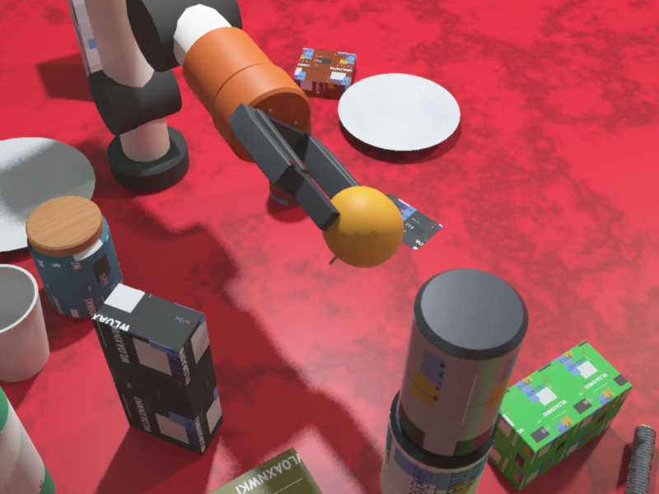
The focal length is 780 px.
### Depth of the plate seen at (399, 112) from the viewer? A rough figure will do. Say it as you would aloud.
one hundred ten centimetres

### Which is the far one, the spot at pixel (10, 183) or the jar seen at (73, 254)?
the spot at pixel (10, 183)

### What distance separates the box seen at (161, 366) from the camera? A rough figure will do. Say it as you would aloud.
sixty-five centimetres

